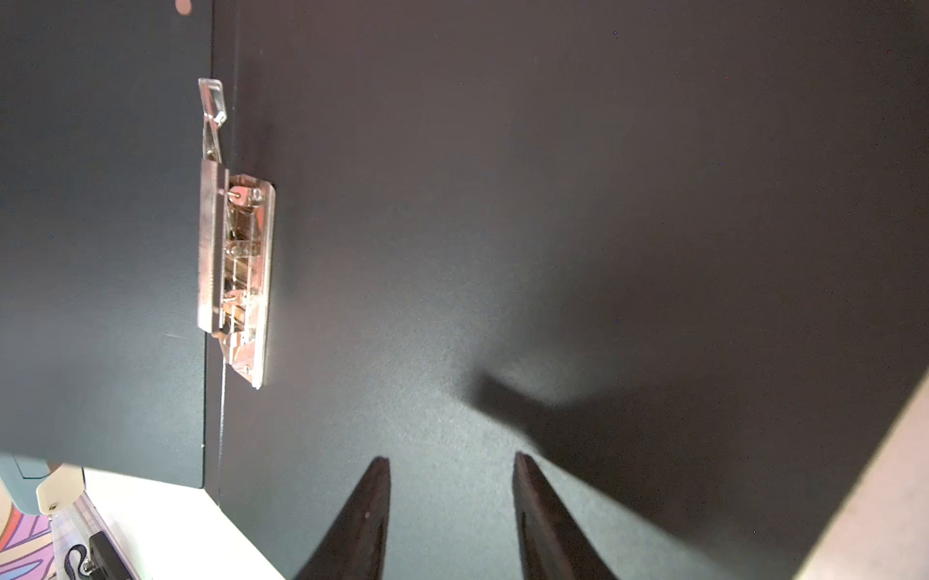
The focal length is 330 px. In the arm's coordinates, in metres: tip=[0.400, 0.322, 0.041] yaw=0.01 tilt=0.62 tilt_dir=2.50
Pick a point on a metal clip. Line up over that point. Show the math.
Metal clip: at (236, 200)
Going straight down, the gripper lands at: (476, 435)
Offset right in the image ≈ -0.107 m
Offset up in the image ≈ 0.081 m
Image right, in the arm's axes = (cos(yaw), sin(yaw)) = (cos(0.01), sin(0.01)) = (1.000, 0.010)
Image up, in the arm's axes = (-sin(yaw), cos(yaw)) = (-0.010, 1.000)
Move = offset right * image right + offset up * image up = -0.107 * (1.000, 0.010) + 0.081 * (-0.010, 1.000) = (-0.108, 0.080) m
Goal = tip + move = (0.400, 0.322) + (-0.108, 0.080) = (0.292, 0.402) m
Length of the move = sqrt((-0.108)^2 + 0.080^2) = 0.134 m
Already lined up (within 0.02 m)? 0.134 >= 0.02, so no
